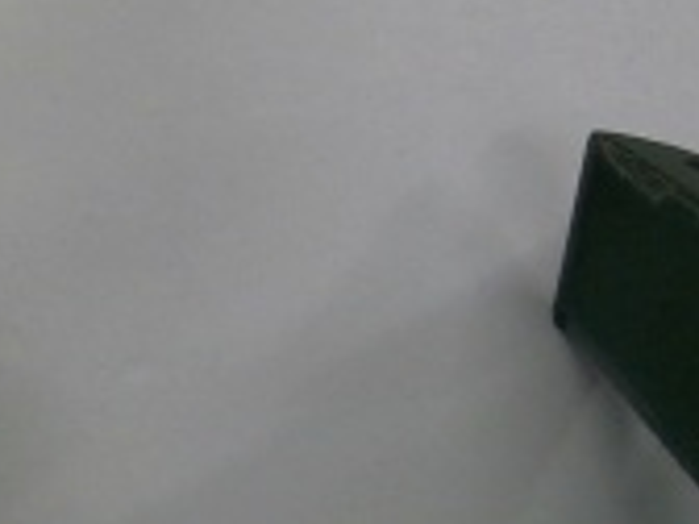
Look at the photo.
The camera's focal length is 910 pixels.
Query: what depth is pixel (x=251, y=122) at
Result: approx. 11.9 cm
Query: Report the depth value at pixel (x=81, y=76).
Result: approx. 11.6 cm
Query: How far into the scene is pixel (x=513, y=201), counting from the camera?
Result: approx. 12.2 cm
Query: Estimate the distance that separates pixel (x=268, y=193) and pixel (x=251, y=122).
Result: approx. 1.0 cm
Query: Could you check which is nearer to the camera, pixel (x=692, y=239) or pixel (x=285, y=351)?
Result: pixel (x=692, y=239)
Query: What's the depth of pixel (x=268, y=193) in this frame?
Result: approx. 11.5 cm
